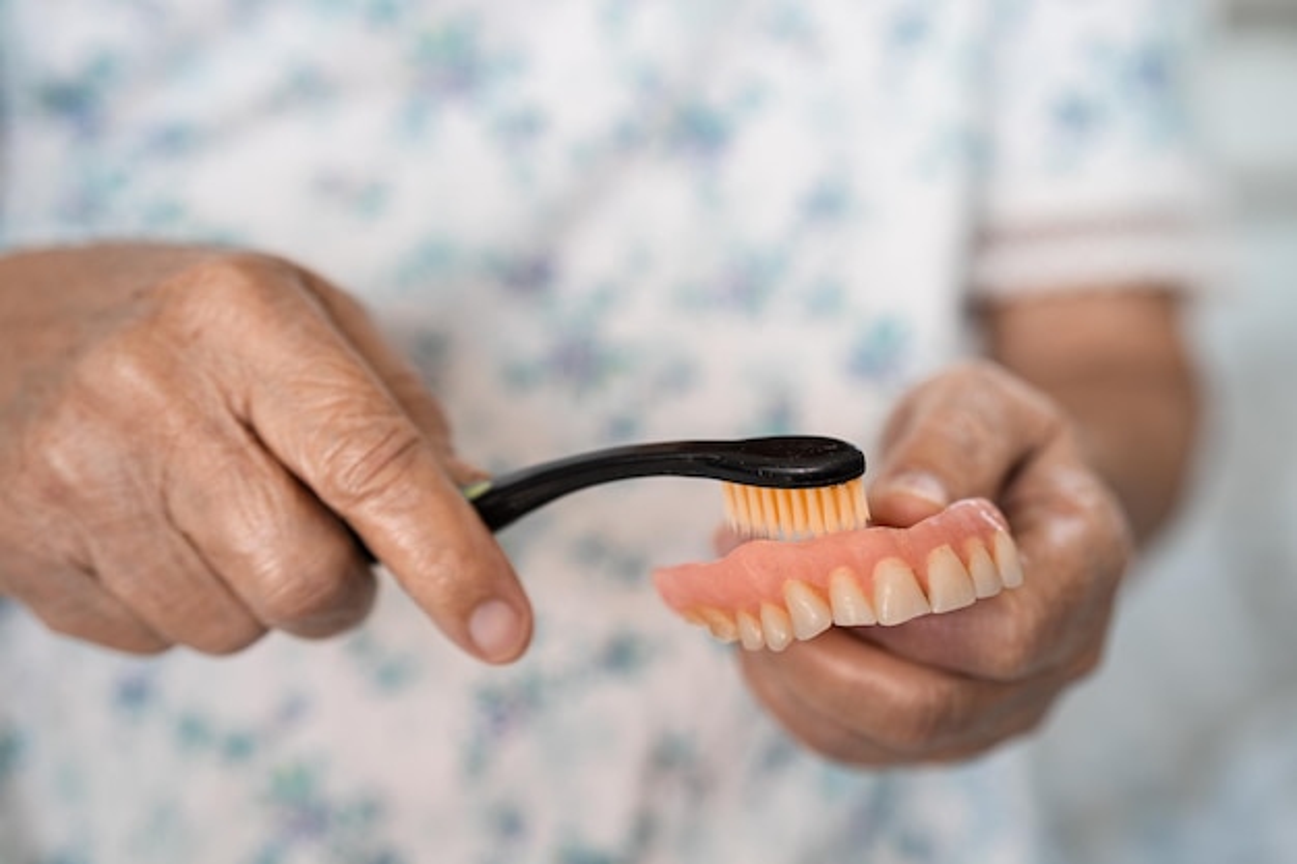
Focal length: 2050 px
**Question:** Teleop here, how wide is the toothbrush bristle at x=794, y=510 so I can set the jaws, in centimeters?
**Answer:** 0.9 cm

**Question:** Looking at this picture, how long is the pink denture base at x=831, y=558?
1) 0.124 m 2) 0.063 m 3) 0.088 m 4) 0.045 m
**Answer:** 2

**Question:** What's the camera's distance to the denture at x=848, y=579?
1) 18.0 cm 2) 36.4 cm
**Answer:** 2

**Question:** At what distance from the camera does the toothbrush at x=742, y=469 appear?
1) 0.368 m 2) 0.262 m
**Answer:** 1

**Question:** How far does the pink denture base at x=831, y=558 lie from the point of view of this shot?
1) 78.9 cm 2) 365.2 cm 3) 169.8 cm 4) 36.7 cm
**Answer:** 4

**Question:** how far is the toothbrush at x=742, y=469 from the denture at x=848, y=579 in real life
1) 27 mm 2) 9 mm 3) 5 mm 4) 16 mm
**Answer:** 1

